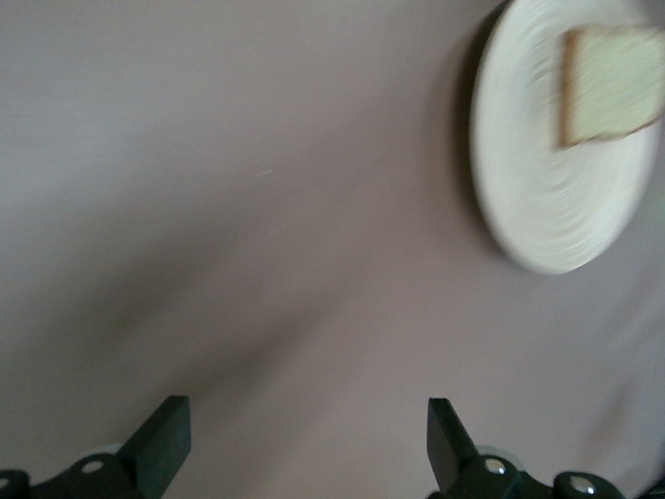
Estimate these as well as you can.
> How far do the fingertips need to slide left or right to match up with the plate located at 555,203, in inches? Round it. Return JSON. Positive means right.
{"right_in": 10}
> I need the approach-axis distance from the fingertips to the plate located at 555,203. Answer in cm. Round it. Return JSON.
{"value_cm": 28}
